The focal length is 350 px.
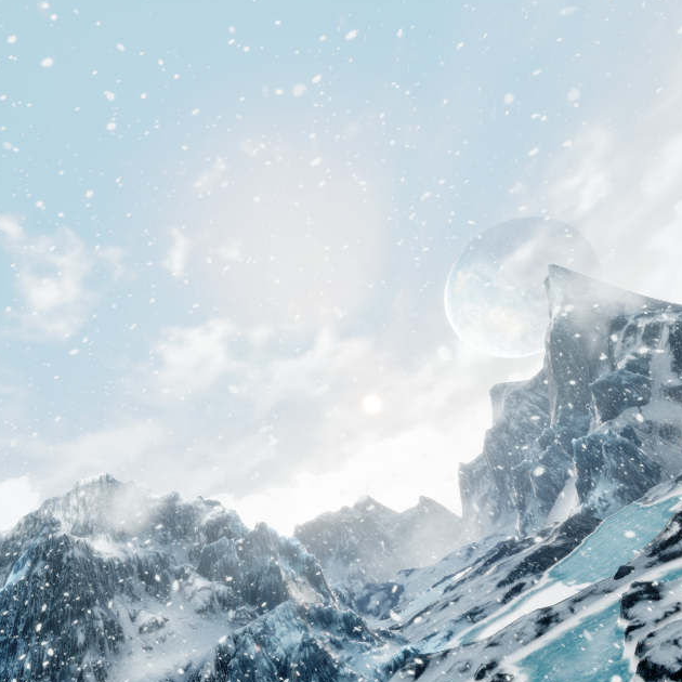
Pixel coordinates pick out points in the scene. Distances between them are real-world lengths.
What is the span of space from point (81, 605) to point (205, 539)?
15041mm

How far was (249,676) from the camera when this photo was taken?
17721mm

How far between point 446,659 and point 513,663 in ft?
11.5

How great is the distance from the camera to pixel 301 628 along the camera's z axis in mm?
20308

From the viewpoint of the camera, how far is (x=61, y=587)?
25799 millimetres

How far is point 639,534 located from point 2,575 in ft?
171

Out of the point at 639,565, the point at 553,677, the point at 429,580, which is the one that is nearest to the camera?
the point at 553,677

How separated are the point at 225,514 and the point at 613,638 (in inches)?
1603

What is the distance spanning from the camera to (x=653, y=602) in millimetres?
9505

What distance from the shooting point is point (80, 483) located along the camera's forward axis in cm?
4313

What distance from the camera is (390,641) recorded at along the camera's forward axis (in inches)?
841

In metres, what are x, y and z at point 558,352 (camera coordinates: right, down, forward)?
(36.17, 1.99, 57.91)

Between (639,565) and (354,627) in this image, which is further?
(354,627)

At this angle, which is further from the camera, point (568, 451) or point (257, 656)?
point (568, 451)

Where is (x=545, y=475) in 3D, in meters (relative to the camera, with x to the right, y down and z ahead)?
(25.78, 17.12, 43.88)

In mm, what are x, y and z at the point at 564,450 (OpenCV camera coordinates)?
(30644, 15152, 47622)

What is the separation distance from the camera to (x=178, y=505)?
147 feet

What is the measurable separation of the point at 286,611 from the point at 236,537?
20.9 meters

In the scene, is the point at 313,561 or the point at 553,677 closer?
the point at 553,677

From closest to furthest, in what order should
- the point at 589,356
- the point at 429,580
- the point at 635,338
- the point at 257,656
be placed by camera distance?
the point at 257,656
the point at 635,338
the point at 589,356
the point at 429,580

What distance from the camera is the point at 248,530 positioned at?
3908cm

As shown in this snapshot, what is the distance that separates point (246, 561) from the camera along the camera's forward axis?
36364mm

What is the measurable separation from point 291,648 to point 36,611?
64.3ft
